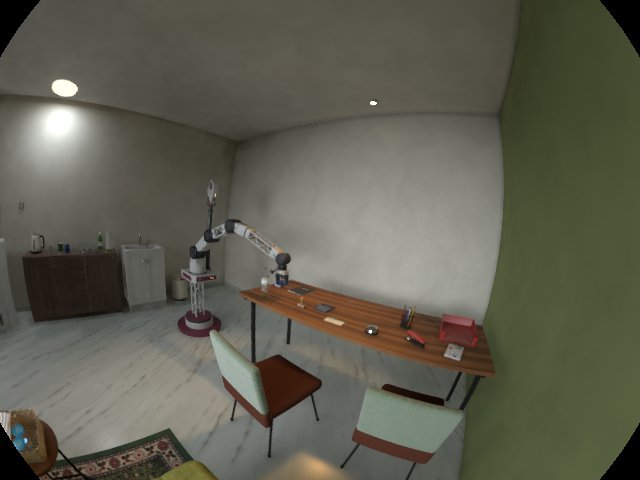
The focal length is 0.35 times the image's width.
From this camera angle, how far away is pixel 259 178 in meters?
3.362

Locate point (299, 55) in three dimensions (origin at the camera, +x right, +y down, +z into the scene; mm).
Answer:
(-168, -1515, 1378)

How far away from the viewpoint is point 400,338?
1178mm

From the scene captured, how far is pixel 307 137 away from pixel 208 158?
177.1 centimetres

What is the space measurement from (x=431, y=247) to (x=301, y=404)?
1.864 meters

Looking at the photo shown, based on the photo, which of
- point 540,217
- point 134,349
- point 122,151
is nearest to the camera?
point 540,217

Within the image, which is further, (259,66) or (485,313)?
(485,313)

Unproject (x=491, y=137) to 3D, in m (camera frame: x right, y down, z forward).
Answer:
(1.761, -1.053, 1.630)

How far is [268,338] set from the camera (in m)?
2.341

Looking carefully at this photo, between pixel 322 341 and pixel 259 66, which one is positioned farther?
pixel 322 341

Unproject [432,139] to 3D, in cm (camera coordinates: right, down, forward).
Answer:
(119.7, -106.9, 198.8)

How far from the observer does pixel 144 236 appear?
2.543 metres

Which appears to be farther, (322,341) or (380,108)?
(322,341)

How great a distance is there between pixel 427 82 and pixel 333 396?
9.230 ft

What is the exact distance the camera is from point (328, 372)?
1.836 m

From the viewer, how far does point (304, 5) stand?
825 millimetres

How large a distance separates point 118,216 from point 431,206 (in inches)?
153.64

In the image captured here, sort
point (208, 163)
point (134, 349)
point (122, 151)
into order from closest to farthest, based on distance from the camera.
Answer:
point (134, 349) < point (122, 151) < point (208, 163)

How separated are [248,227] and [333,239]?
1.144 metres

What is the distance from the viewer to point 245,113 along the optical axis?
253.8cm

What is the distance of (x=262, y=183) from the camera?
3.323m

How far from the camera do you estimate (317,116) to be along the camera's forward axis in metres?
2.577

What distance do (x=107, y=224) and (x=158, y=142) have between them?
1398 millimetres
